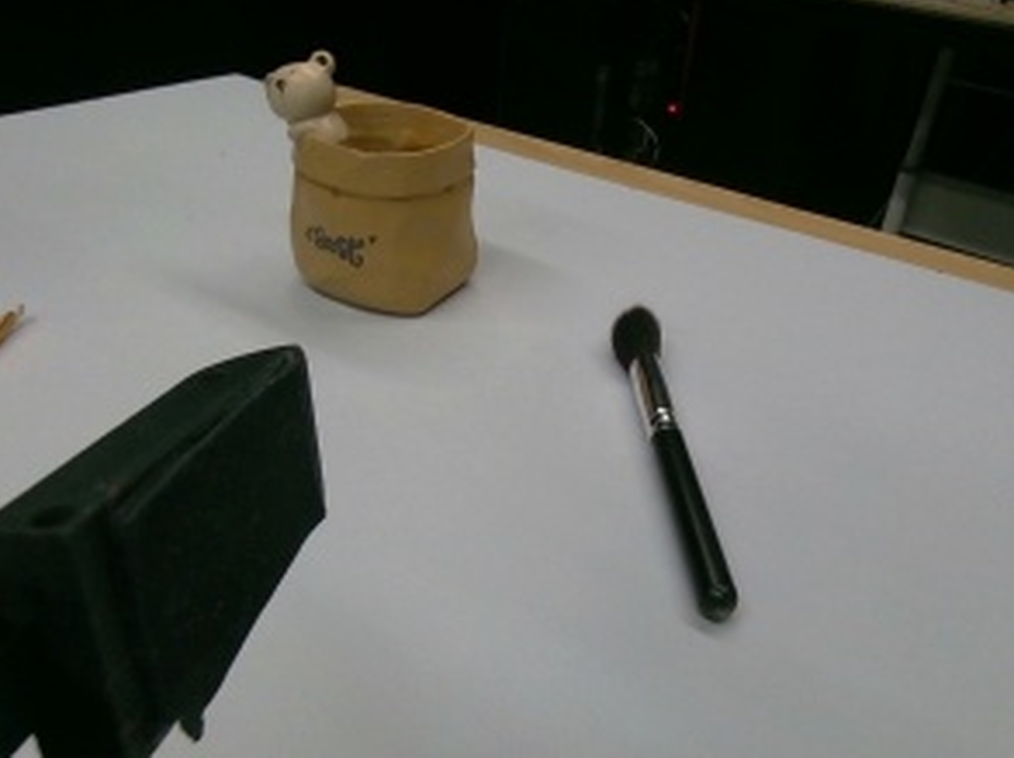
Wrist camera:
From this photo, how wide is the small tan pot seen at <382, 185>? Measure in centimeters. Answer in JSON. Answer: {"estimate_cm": 7.6}
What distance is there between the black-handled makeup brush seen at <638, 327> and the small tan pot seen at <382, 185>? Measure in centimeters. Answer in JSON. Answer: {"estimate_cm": 12.0}
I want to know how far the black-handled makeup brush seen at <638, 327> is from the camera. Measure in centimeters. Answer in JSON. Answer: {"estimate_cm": 31.2}
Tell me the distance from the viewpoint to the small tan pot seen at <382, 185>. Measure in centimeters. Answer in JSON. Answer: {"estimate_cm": 30.6}
